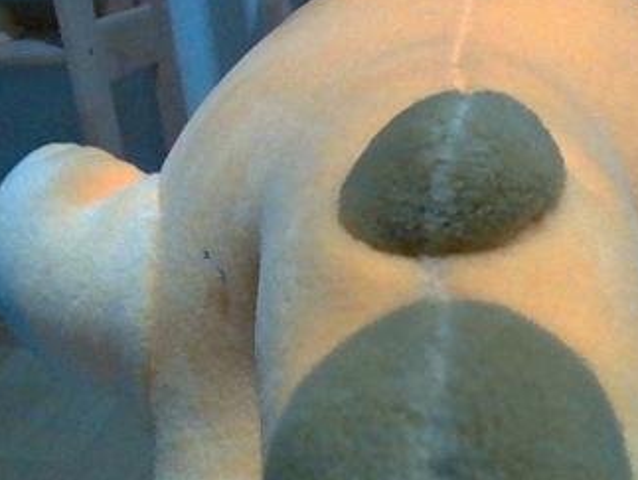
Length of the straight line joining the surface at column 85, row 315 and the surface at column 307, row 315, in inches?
About 3.1 in

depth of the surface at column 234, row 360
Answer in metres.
About 0.120 m

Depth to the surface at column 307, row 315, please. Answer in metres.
About 0.072 m

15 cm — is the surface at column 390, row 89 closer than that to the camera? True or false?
True

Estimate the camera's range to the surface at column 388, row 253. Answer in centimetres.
About 6.8 cm

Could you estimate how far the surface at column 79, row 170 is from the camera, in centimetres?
About 16.1 cm

